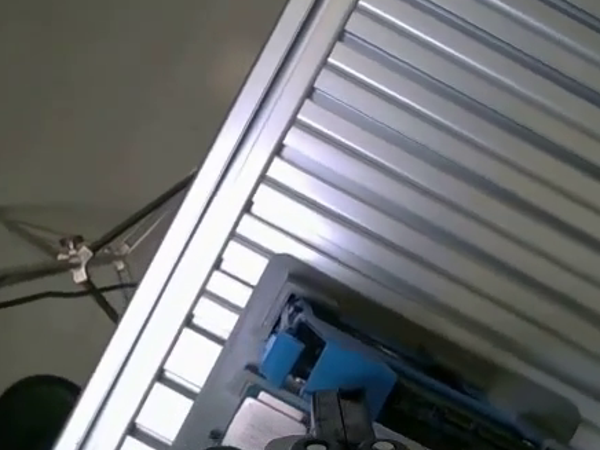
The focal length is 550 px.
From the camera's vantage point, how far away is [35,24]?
1164 millimetres

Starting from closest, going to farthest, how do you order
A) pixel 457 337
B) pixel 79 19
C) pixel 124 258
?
pixel 457 337 → pixel 124 258 → pixel 79 19

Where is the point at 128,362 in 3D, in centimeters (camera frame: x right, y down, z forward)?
(-10.8, 8.7, 33.9)

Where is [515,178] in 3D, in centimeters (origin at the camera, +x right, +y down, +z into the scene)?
(13.2, -2.9, 33.7)

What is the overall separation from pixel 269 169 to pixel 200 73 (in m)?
0.88

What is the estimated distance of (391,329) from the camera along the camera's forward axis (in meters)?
0.33

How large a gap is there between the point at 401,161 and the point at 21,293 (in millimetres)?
1088

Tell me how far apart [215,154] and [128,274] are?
32.58 inches

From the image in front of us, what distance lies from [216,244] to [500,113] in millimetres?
192

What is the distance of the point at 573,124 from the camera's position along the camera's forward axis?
13.29 inches

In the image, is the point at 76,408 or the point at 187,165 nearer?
the point at 76,408

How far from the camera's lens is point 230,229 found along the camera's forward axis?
33.8cm

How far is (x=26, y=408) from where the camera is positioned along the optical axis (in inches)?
44.62

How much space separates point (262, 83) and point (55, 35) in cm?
101.2

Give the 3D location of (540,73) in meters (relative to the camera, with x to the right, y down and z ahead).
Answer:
(0.147, -0.093, 0.338)

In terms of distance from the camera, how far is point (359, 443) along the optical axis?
4.68 inches

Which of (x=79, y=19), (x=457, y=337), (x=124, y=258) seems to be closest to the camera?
(x=457, y=337)

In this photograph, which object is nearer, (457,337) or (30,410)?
(457,337)

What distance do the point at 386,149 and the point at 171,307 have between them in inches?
6.51

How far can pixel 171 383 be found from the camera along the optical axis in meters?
0.34

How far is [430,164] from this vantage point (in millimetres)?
338

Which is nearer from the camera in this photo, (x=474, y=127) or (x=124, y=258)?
(x=474, y=127)

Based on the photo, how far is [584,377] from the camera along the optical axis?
33.5 centimetres
